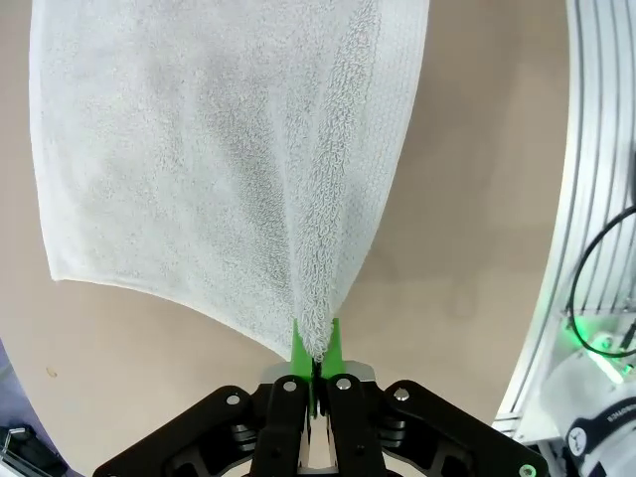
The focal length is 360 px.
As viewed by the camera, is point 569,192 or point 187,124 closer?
point 187,124

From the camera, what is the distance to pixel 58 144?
0.238m

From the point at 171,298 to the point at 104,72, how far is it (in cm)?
18.7

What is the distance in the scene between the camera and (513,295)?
24.1 centimetres

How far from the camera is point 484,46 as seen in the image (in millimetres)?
187

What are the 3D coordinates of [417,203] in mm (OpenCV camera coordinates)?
(66, -28, 227)

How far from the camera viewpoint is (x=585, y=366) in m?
0.363

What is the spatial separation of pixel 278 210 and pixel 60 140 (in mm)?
199

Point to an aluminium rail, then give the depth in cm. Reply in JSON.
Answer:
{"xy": [596, 178], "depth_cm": 32.8}

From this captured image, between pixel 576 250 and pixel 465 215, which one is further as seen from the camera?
pixel 576 250

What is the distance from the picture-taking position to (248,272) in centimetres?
25.5

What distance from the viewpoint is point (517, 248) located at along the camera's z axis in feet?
0.751

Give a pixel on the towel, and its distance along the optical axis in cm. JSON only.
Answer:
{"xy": [219, 169], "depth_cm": 23.3}

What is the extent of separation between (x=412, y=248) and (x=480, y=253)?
0.049 metres

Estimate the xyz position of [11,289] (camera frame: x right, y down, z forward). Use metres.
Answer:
(-0.347, 0.050, 0.303)

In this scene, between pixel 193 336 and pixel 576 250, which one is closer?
pixel 193 336

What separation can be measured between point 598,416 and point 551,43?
0.400 metres

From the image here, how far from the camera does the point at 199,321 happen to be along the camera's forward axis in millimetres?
278

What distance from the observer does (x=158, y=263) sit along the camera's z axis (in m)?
0.264
